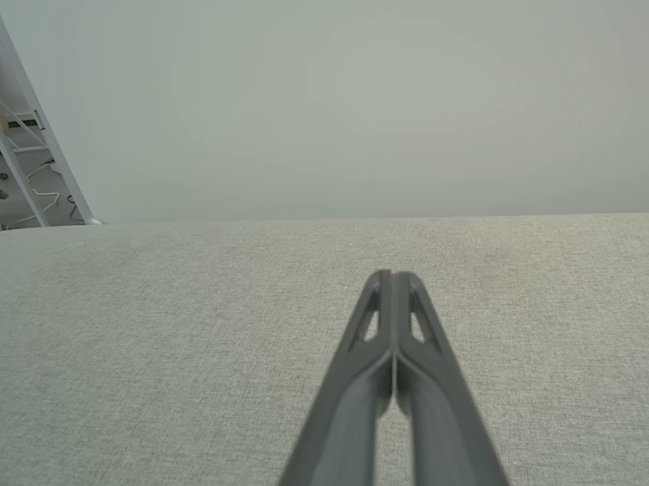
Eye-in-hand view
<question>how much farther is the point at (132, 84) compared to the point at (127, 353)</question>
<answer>Relative to the camera, the point at (132, 84) is deeper than the point at (127, 353) by 406 millimetres.</answer>
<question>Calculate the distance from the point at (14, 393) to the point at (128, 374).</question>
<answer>Measured in 3D, the distance from the point at (14, 393) to the point at (128, 374) is 81 millimetres.</answer>
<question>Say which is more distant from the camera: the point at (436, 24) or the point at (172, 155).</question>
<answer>Depth comparison of the point at (436, 24) and the point at (172, 155): the farther is the point at (172, 155).</answer>
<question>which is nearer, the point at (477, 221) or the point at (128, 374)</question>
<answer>Weighing the point at (477, 221) against the point at (128, 374) for camera distance, the nearer is the point at (128, 374).</answer>
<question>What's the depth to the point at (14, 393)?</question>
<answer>The z-distance from the camera to the point at (14, 393) is 325 millimetres.</answer>
